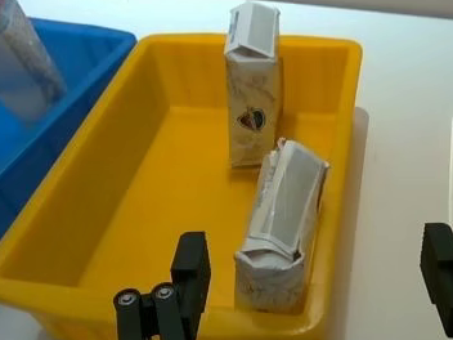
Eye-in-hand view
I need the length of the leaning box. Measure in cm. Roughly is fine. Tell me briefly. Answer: 7 cm end to end.
